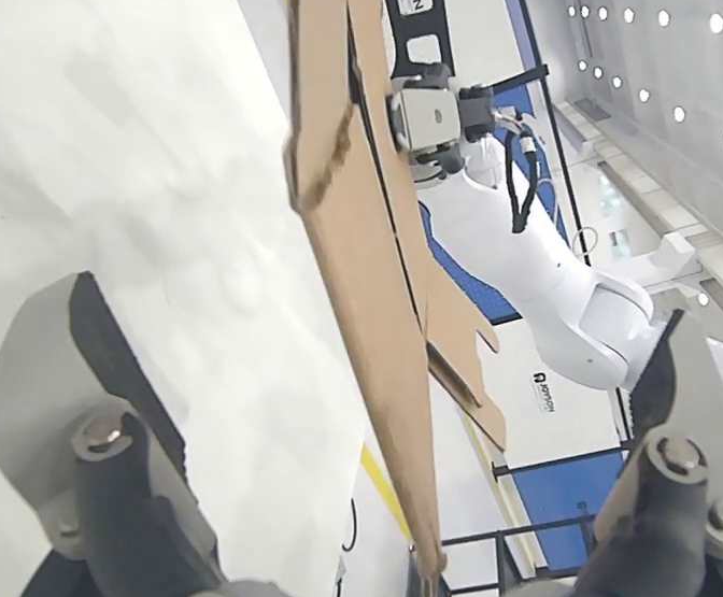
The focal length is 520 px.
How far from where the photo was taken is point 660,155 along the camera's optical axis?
572.8 cm

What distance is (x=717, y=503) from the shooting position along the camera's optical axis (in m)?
0.08

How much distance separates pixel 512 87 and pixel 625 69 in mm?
4257

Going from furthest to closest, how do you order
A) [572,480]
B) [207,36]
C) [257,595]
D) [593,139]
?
[593,139] > [572,480] > [207,36] > [257,595]

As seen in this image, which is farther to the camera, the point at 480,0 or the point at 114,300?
the point at 480,0

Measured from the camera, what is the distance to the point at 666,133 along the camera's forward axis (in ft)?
18.65

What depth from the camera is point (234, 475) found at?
14.50 inches

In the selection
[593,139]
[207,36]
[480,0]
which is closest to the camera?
[207,36]

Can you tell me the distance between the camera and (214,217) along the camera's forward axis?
42.6cm

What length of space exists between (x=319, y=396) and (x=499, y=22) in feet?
8.90

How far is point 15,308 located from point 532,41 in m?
2.95

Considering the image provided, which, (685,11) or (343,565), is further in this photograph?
(685,11)

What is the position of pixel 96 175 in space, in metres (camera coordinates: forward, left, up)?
(0.315, 0.158, 0.073)

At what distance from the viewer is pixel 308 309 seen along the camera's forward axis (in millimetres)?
557

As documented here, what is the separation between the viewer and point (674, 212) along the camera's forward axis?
550.5 centimetres

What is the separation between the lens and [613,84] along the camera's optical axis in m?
6.01

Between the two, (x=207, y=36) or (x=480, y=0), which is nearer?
(x=207, y=36)

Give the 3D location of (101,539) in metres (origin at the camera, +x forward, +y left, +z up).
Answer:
(0.068, 0.033, -0.031)

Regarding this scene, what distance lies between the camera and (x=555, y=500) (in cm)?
376.3

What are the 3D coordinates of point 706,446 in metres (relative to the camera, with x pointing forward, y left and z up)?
(0.085, -0.060, -0.026)

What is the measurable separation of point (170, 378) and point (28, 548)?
0.12 m

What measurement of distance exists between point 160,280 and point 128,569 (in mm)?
304

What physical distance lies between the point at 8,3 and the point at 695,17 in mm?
6103
